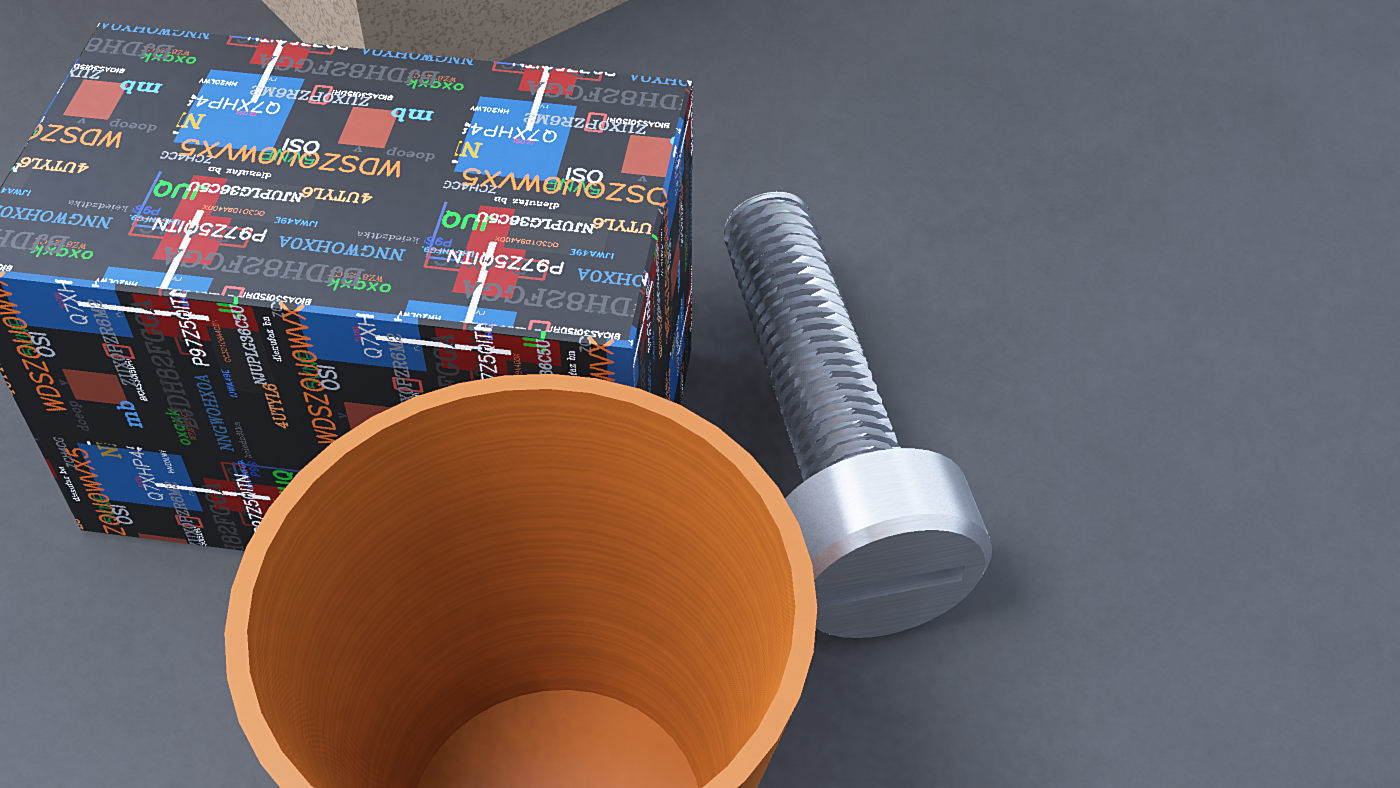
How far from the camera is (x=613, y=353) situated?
25.6cm

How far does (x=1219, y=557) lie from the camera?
31.9cm

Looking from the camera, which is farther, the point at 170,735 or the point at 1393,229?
the point at 1393,229

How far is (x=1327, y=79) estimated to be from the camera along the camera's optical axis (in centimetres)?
41.2

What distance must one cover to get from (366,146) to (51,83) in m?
0.167

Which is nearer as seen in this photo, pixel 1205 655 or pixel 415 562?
pixel 415 562

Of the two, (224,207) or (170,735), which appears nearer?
(224,207)

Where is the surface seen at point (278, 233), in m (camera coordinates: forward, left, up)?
(0.269, 0.070, 0.027)

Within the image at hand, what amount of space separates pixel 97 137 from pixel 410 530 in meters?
0.093

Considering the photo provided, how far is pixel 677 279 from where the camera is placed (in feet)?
1.010

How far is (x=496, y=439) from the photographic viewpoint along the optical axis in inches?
9.99

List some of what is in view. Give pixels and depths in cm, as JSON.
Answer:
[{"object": "bolt", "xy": [868, 500], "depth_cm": 28.2}]

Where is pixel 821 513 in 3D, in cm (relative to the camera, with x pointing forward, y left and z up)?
(28.5, -2.1, -2.1)

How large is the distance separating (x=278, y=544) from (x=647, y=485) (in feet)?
0.189

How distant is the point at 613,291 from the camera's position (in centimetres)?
26.1

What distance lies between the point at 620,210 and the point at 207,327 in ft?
0.231

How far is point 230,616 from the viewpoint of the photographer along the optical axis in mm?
222

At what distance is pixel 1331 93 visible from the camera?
0.408 meters
